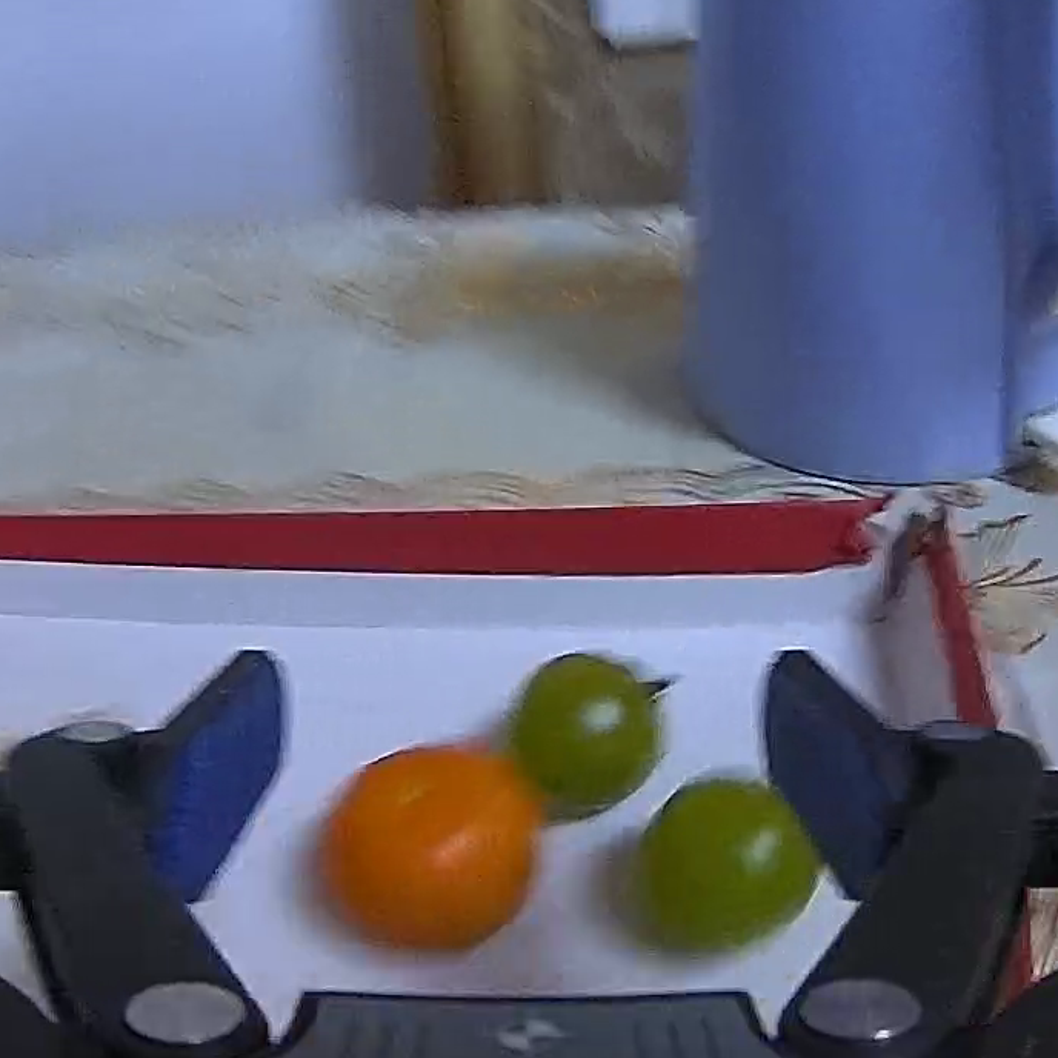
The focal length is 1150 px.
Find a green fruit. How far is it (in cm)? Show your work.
Location: (585, 731)
Opposite edges: (543, 666), (635, 787)
Apparent size = √((635 − 543)² + (787 − 666)²) = 152 px
Physical size ≈ 3.3 cm
Distance from the camera = focal length × physical size ÷ apparent size = 1150 × 3.3 ÷ 152 = 25.0 cm
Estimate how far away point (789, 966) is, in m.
0.200
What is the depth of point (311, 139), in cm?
94.4
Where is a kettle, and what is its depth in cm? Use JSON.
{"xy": [909, 209], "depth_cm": 31.8}
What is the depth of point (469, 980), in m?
0.207
